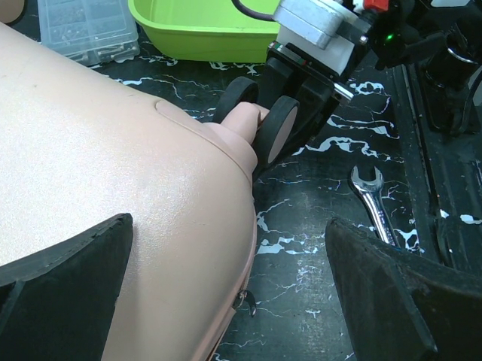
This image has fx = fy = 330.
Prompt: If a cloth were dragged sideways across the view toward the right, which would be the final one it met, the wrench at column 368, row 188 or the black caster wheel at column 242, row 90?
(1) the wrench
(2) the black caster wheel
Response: 1

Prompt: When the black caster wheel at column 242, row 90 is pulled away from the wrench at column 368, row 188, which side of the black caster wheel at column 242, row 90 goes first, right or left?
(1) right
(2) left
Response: 2

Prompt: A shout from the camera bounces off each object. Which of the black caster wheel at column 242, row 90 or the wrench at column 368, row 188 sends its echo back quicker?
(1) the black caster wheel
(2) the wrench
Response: 1

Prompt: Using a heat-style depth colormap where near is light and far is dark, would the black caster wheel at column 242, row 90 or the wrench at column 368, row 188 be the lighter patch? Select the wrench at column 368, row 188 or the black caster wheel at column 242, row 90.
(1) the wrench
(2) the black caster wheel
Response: 2

